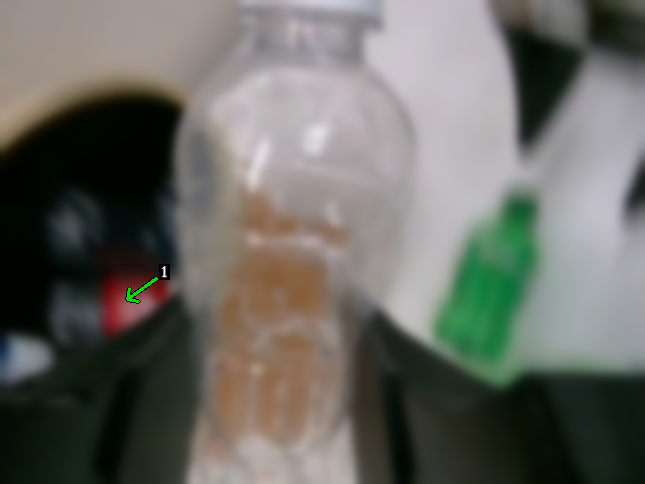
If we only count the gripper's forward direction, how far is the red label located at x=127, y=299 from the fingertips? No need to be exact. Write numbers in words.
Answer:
one hundred twenty-eight millimetres
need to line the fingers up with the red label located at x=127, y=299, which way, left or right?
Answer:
left
